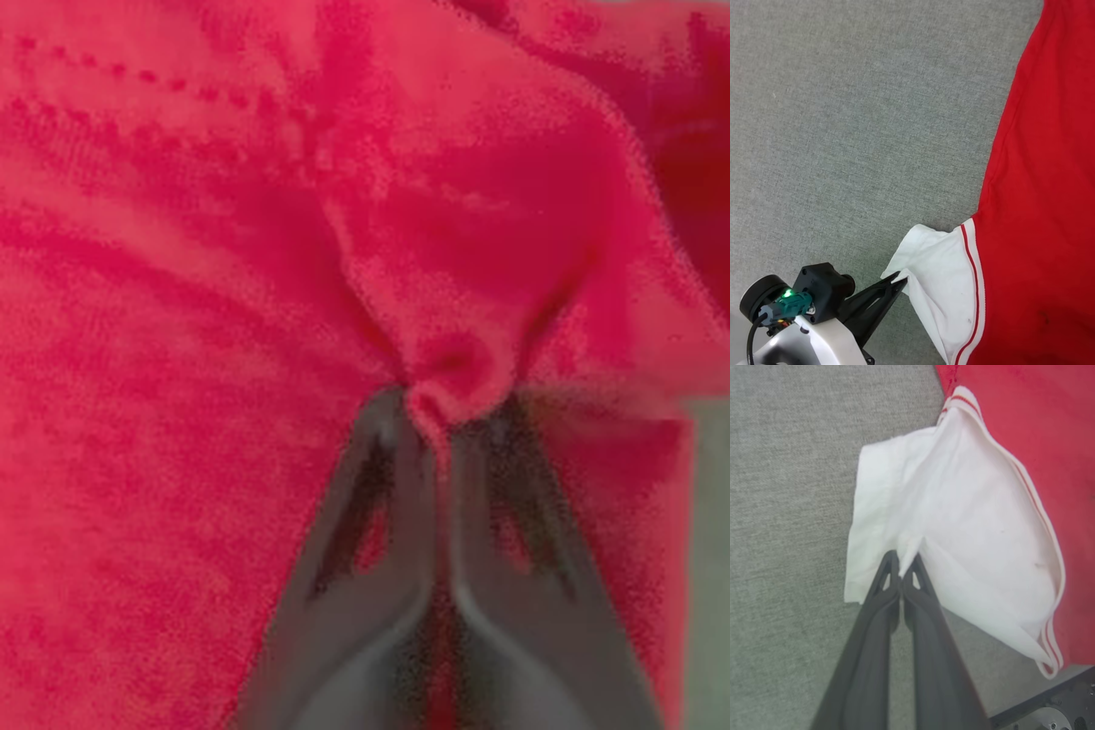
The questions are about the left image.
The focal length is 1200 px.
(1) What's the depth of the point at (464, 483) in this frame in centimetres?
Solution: The point at (464, 483) sits about 9.2 centimetres away.
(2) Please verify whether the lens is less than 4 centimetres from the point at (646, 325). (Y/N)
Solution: N
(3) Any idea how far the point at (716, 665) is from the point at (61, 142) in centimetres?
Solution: Straight line: 7.4 centimetres.
